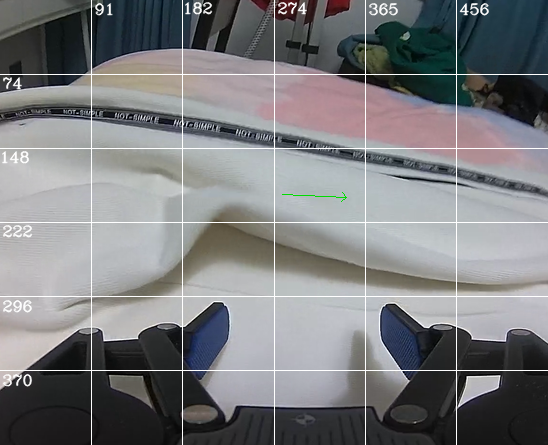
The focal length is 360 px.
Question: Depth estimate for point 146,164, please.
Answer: 0.23 m

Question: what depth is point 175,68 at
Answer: 0.44 m

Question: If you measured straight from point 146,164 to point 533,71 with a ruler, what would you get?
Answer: 2.05 m

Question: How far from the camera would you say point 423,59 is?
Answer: 1.24 m

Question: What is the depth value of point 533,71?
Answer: 1.43 m

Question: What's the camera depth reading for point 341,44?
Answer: 1.43 m

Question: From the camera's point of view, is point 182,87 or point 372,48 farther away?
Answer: point 372,48

